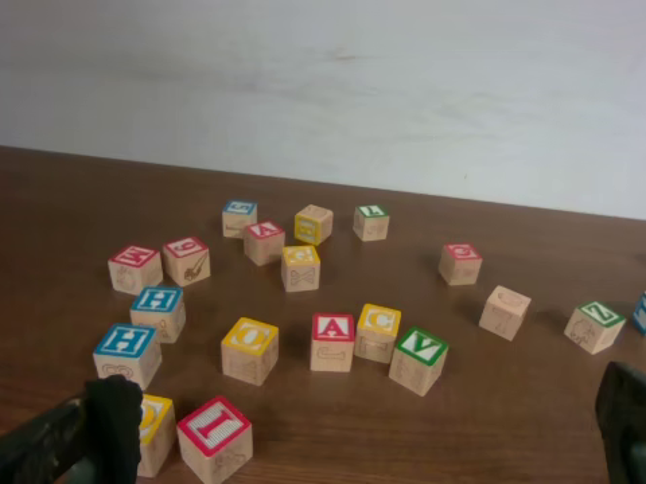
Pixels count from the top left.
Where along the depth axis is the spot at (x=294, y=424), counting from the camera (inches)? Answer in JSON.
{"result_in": 11.2}
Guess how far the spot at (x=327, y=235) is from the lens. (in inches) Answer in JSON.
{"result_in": 19.4}
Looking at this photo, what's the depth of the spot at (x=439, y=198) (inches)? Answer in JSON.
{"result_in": 23.9}
